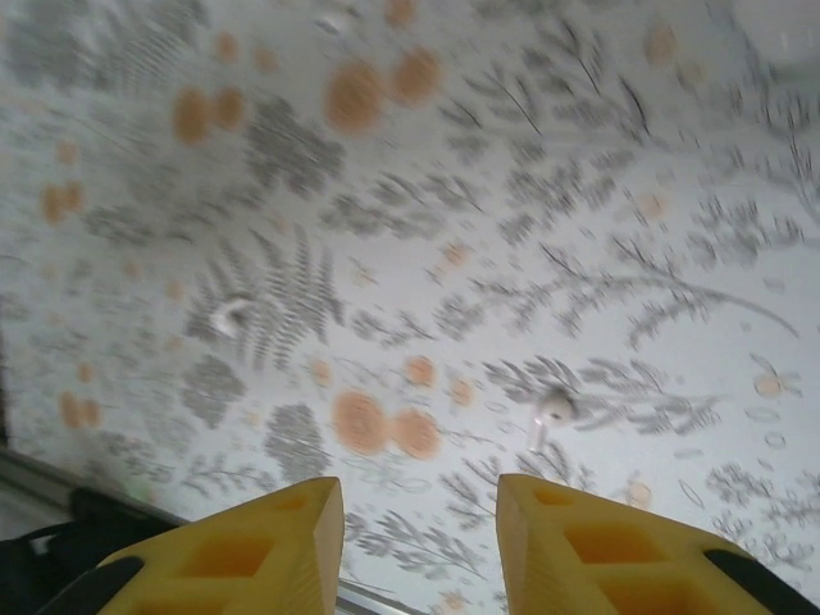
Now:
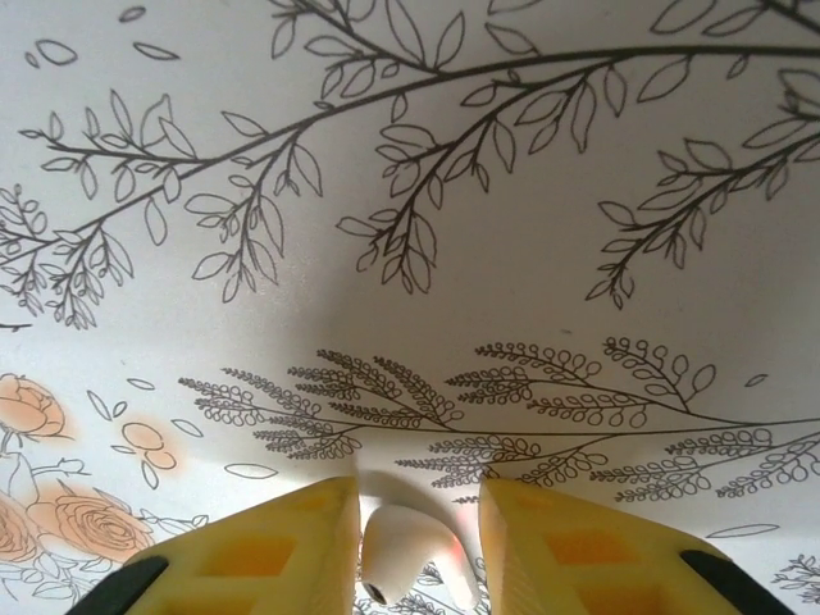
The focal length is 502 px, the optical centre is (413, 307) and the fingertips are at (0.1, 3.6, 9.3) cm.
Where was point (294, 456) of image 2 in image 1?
[516, 402]
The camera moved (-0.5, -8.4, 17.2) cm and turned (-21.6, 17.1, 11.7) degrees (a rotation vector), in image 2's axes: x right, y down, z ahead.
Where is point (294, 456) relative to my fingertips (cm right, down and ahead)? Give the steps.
In image 1: (516, 402)
Lens distortion: small
Corrected for the turn = (516, 402) rotated by (21.6, -17.1, -11.7) degrees = (361, 203)
Disparity in y = 203 - 456 = -253 px
Pixels from centre = 203 - 307 = -104 px
Depth = (focal length · move down - pixels from centre · move ahead) / disparity = (502 · (-8.4) - (-104) · 17.2) / (-253) = (-4216.8 - (-1788.8)) / (-253) = -2428 / (-253) = 9.6 cm
Right of the camera = (x - centre x) · depth / focal length = (294 - 413) · 9.6 / 502 = -2.3 cm
Down from the camera = (y - centre y) · depth / focal length = (456 - 307) · 9.6 / 502 = 2.8 cm
Offset = (right, down, depth) - fingertips = (-2.3, 2.8, 9.6) - (0.1, 3.6, 9.3) = (-2.4, -0.8, 0.3) cm
Between the fingers? maybe
